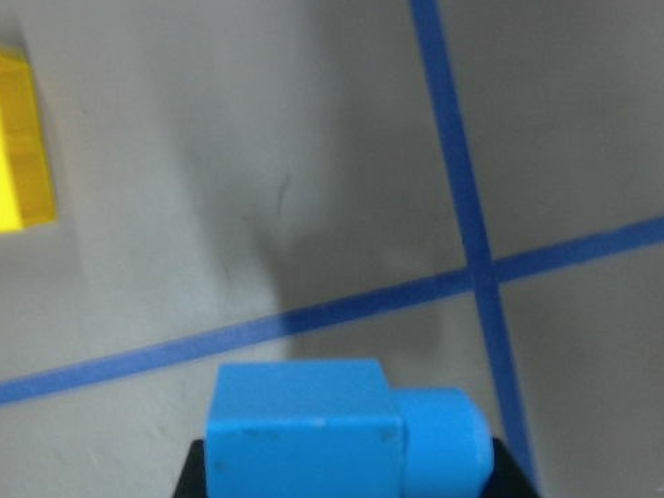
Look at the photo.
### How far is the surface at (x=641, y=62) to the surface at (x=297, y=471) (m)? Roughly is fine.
Approximately 0.21 meters

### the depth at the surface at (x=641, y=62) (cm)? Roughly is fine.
Approximately 24 centimeters

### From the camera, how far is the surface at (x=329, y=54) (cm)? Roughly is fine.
Approximately 24 centimeters

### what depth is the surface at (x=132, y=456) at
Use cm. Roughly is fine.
Approximately 27 centimeters

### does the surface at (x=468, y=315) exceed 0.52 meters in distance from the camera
No

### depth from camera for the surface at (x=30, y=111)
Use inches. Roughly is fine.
Approximately 9 inches

